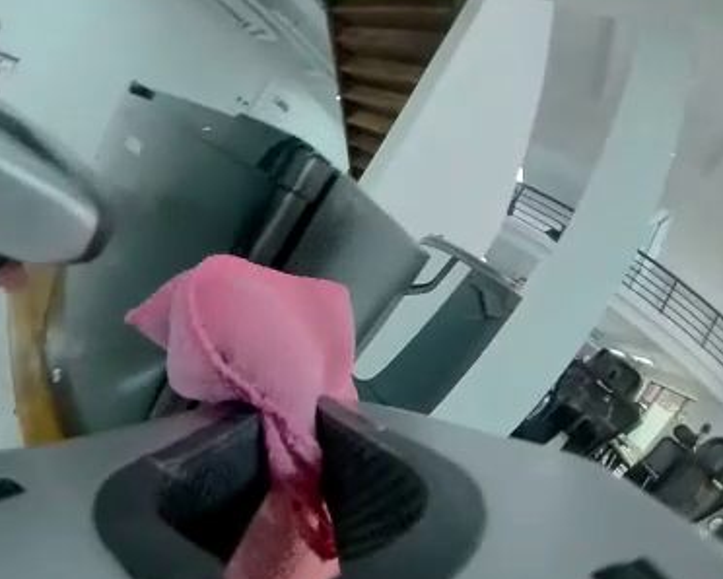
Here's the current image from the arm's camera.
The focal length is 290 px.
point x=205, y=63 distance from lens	2.4 meters
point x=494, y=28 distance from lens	1.3 meters
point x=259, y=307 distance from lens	0.1 meters
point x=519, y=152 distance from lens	3.2 meters
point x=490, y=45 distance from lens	1.4 meters
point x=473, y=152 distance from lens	2.0 meters
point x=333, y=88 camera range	3.5 meters
